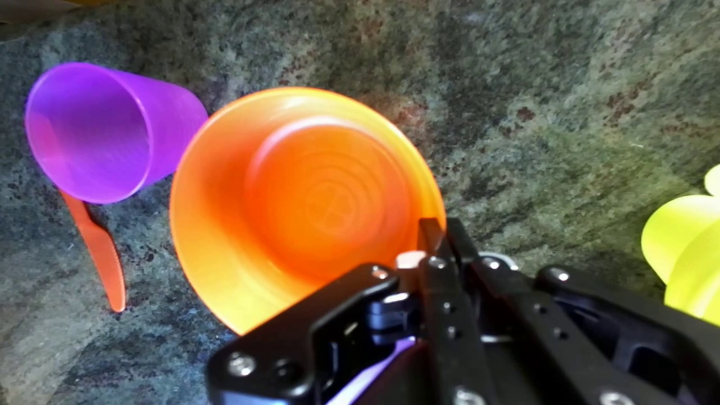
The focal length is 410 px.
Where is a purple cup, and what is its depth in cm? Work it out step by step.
Pixel: (174, 123)
Endpoints: (94, 203), (126, 72)
Apparent span = √((126 - 94)² + (203 - 72)²) = 135 px
Actual span ≈ 7.7 cm
Distance = focal length · actual span / apparent span = 410 · 7.7 / 135 = 23.4 cm
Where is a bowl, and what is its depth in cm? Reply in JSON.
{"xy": [321, 190], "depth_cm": 20.9}
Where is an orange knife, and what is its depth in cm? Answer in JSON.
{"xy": [102, 253], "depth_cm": 34.4}
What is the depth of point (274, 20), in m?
0.278
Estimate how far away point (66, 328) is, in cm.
37.5
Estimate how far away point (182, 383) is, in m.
0.371
